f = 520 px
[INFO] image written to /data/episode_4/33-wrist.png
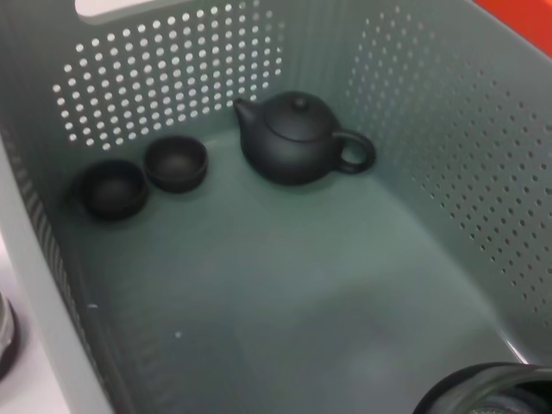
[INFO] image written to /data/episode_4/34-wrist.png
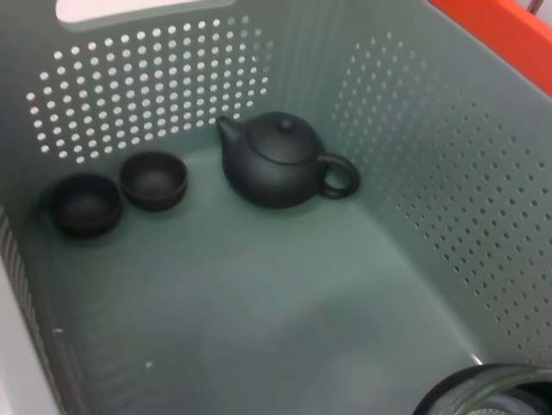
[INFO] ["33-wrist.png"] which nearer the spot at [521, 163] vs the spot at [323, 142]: the spot at [521, 163]
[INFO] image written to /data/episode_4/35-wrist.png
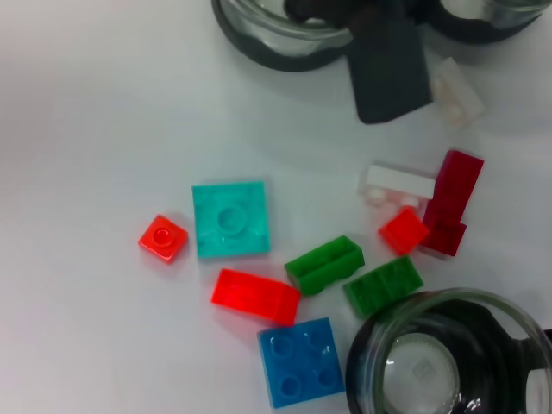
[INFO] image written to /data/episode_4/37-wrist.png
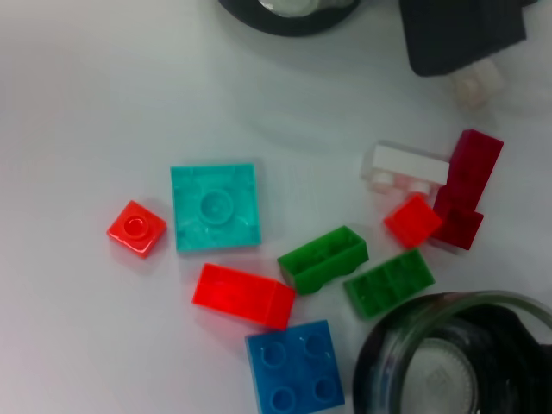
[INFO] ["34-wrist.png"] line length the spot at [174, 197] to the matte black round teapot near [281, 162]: 8.0 cm
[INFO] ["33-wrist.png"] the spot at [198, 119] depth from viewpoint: 40.7 cm
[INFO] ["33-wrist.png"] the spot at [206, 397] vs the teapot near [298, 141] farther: the teapot near [298, 141]
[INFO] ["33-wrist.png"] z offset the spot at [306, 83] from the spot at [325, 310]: 7.0 cm
